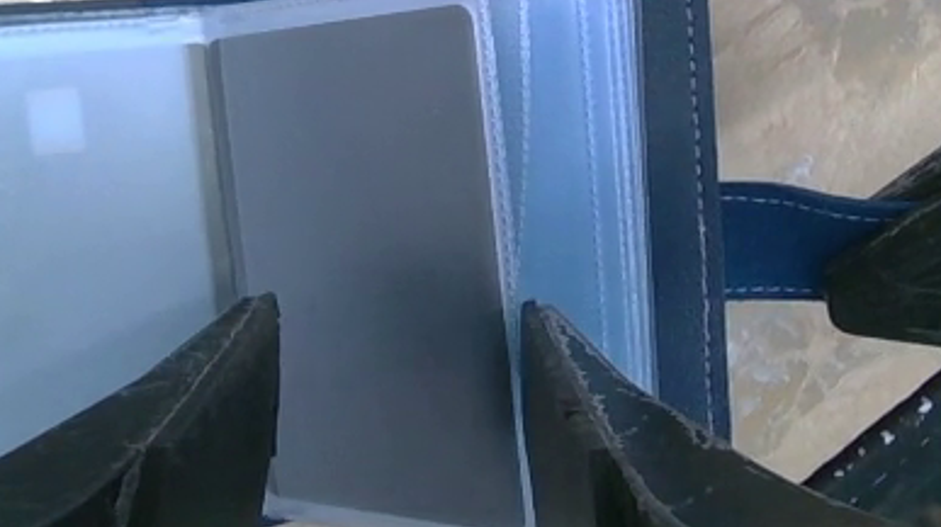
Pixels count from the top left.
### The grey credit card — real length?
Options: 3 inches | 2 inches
3 inches

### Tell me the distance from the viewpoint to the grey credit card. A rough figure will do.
6 inches

